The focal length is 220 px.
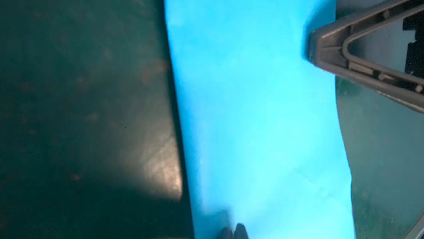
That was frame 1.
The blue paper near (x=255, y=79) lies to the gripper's right.
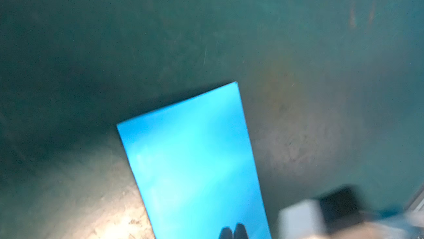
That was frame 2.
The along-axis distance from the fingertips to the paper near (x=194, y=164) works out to 70 millimetres.
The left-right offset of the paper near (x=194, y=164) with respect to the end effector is 28 millimetres to the left.
